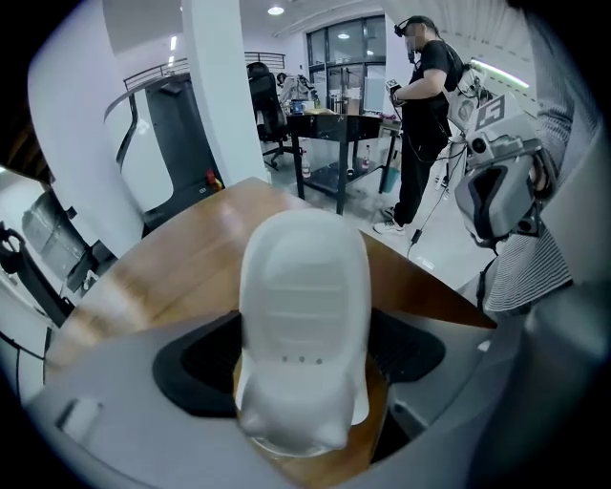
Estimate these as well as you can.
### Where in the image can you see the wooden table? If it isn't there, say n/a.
(181, 278)

